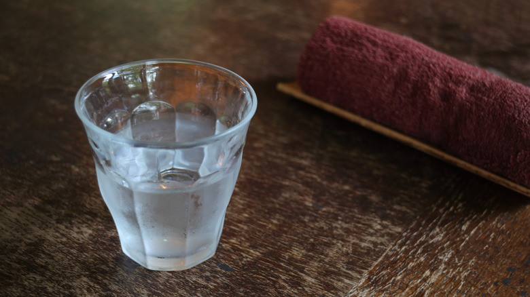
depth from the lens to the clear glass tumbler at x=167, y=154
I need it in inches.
around 16.1 inches
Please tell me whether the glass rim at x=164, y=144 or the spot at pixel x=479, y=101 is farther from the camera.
the spot at pixel x=479, y=101
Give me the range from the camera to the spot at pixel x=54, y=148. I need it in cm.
around 51.0 centimeters
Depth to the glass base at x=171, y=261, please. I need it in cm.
around 42.4 centimeters
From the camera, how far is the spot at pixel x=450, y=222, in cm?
around 47.3 centimeters
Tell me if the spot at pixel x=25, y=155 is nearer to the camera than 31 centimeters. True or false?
false
